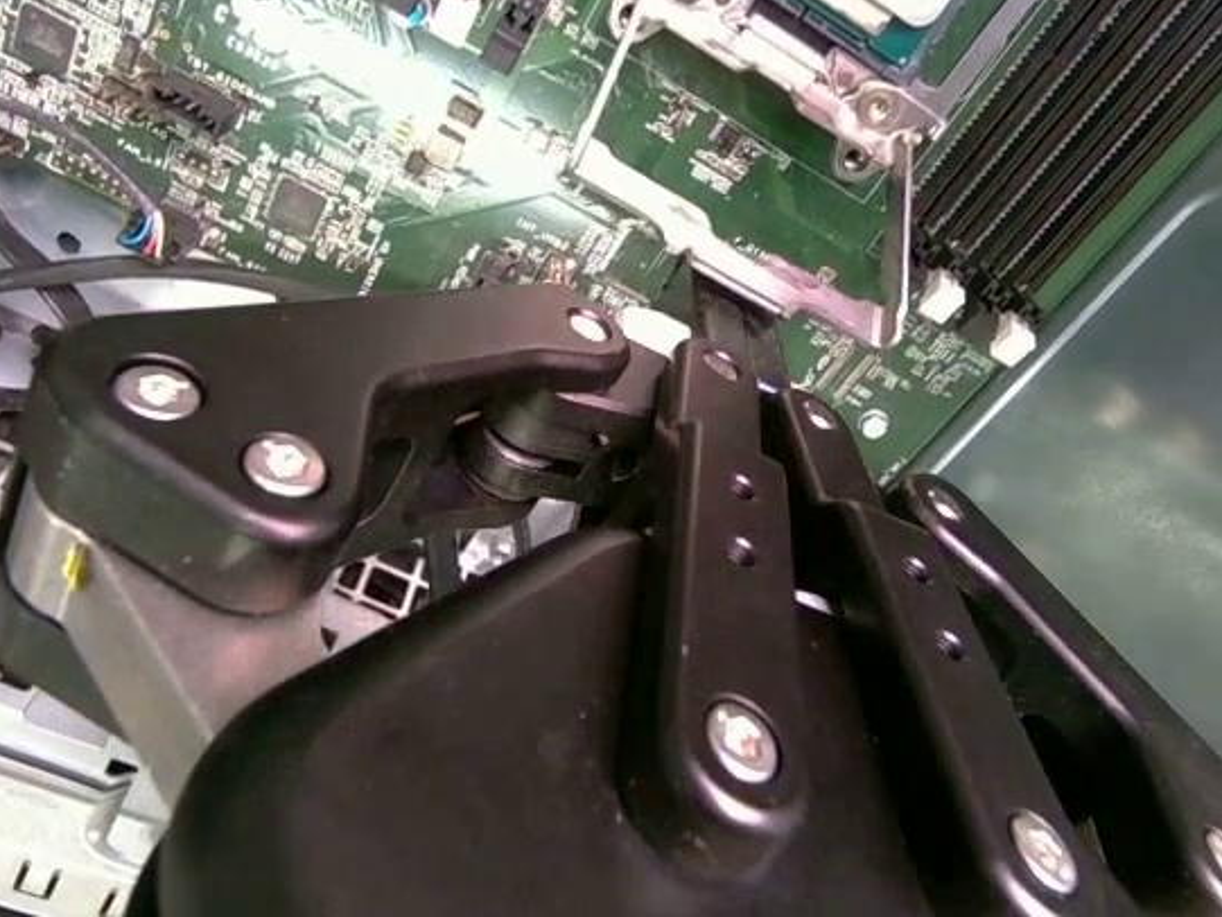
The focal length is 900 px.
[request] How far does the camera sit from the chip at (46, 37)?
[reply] Estimated at 0.183 metres.
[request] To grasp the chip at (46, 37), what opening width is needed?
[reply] Close to 0.012 metres.
